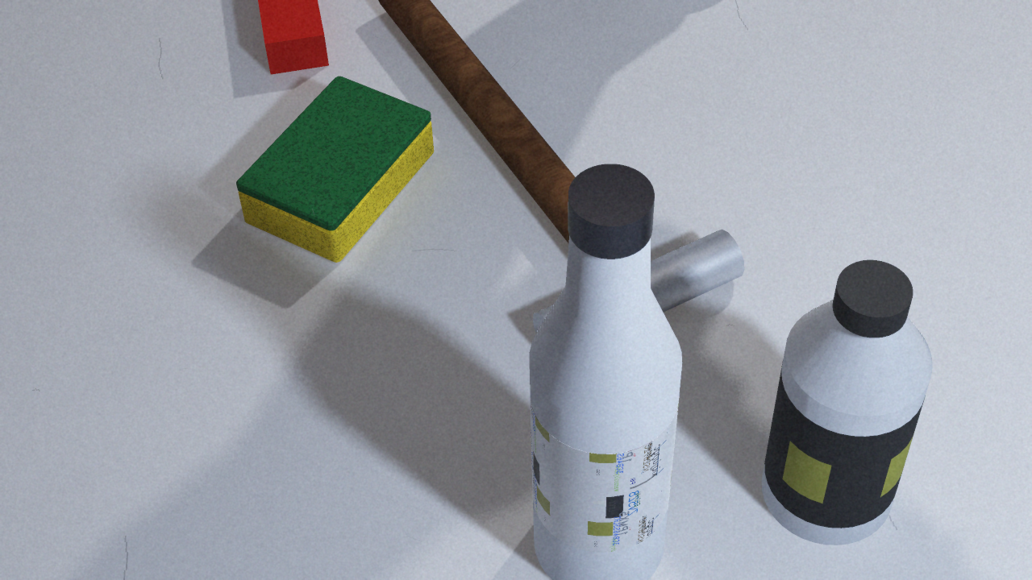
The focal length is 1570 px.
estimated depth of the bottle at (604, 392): 59 centimetres
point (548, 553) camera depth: 69 centimetres
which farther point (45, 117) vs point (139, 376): point (45, 117)
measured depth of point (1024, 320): 80 centimetres
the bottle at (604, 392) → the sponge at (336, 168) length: 29 centimetres
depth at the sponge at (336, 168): 83 centimetres
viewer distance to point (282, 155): 84 centimetres
